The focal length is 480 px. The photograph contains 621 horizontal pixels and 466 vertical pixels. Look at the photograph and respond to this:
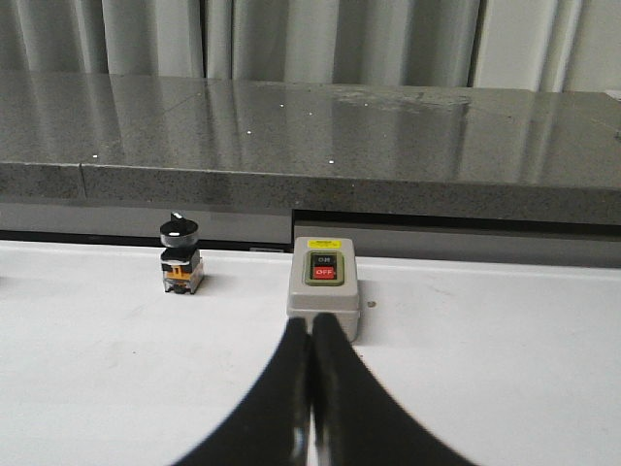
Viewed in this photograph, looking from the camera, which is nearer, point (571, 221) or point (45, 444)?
point (45, 444)

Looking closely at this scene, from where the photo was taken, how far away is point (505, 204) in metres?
0.489

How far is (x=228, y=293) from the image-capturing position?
1.528ft

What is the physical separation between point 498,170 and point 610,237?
5.33 inches

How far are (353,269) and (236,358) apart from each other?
0.123 metres

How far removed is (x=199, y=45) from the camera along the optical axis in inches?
41.25

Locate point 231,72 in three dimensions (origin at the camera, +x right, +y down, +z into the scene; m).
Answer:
(-0.169, -0.332, 1.065)

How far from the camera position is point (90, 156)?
52.9 cm

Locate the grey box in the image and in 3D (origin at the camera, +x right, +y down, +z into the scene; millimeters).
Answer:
[324, 301], at (14, 64, 383)

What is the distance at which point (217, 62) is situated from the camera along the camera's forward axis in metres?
1.050

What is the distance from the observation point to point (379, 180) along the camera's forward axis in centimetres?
48.8

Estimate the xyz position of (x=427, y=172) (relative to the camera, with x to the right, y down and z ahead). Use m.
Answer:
(0.128, -0.053, 0.511)

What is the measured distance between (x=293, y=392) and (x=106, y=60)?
3.870 ft

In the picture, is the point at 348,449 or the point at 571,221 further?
the point at 571,221

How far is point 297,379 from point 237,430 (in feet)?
0.056

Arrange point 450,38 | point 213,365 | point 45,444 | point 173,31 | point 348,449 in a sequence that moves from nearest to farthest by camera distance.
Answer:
point 348,449 < point 45,444 < point 213,365 < point 450,38 < point 173,31

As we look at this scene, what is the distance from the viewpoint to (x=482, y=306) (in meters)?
0.457

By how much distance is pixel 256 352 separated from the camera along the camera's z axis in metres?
0.390
